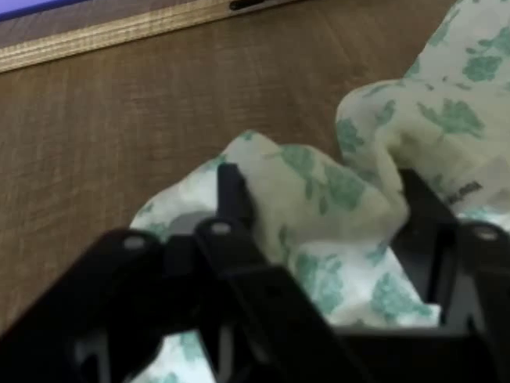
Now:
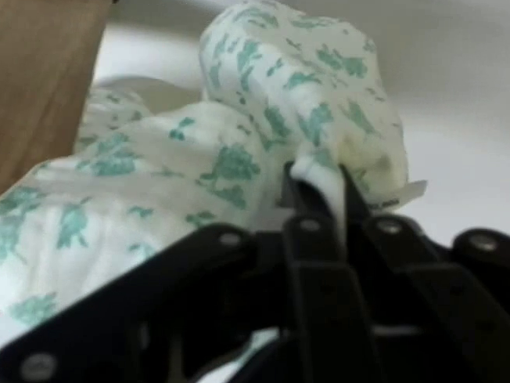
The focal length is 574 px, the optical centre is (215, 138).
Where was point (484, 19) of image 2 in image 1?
out of view
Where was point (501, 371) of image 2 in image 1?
on the gripper
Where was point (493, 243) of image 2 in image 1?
on the gripper
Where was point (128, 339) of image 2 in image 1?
on the gripper
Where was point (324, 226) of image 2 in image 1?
on the gripper
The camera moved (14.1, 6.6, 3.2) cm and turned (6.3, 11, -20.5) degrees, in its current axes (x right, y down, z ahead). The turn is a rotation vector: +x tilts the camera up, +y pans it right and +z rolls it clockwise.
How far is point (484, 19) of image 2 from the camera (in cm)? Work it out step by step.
Match in image 1: out of view, so can't triangulate
Depth by eye ≈ 41.1 cm
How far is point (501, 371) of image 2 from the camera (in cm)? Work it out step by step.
Match in image 1: it moves with the camera, so can't triangulate
Depth by eye ≈ 7.7 cm
